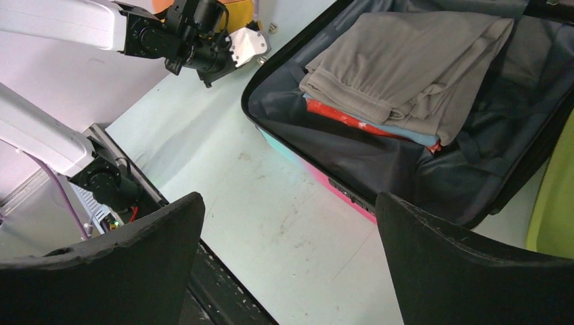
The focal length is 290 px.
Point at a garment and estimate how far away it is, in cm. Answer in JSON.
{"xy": [399, 78], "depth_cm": 44.8}
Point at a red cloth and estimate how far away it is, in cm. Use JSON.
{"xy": [317, 107], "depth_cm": 51.3}
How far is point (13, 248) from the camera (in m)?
0.615
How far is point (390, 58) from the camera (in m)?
0.478
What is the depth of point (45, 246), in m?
0.597
